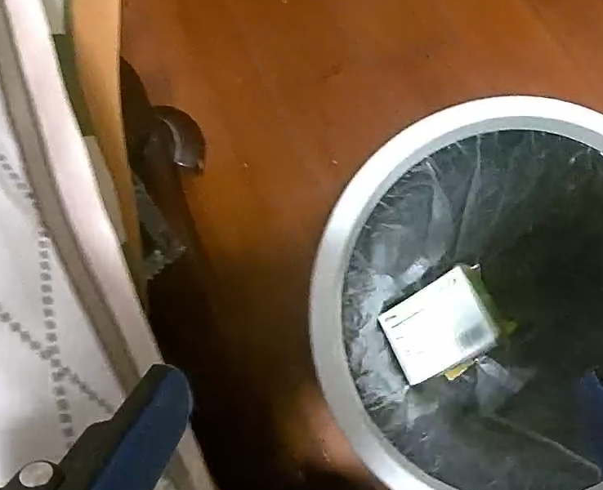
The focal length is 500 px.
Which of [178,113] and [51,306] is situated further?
[178,113]

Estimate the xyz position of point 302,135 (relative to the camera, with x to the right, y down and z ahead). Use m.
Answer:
(0.000, -0.126, 0.571)

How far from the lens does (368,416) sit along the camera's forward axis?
0.24m

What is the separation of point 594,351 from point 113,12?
1.462 feet

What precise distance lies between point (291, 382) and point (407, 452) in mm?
272

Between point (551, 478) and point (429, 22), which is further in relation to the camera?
point (429, 22)

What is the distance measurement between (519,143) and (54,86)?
26.3 cm

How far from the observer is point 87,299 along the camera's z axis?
18.4cm

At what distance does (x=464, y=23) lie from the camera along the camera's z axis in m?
0.57

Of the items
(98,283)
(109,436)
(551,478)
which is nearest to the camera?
(109,436)

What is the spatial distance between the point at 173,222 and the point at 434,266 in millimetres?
279

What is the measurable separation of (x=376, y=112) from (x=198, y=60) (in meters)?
0.25

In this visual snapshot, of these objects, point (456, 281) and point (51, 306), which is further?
point (456, 281)

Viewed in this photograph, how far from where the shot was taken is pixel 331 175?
555mm

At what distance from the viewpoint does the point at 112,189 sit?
1.046ft

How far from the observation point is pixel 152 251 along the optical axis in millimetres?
479

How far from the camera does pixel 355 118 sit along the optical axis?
1.857 ft

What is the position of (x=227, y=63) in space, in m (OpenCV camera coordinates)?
(-0.100, -0.232, 0.613)

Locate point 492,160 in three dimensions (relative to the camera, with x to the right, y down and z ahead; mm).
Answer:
(122, -54, 302)

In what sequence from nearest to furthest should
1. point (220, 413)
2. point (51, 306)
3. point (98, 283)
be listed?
1. point (51, 306)
2. point (98, 283)
3. point (220, 413)

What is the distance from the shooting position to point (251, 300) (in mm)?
539

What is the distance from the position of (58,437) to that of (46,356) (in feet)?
0.09

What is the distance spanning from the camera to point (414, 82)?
1.849 feet
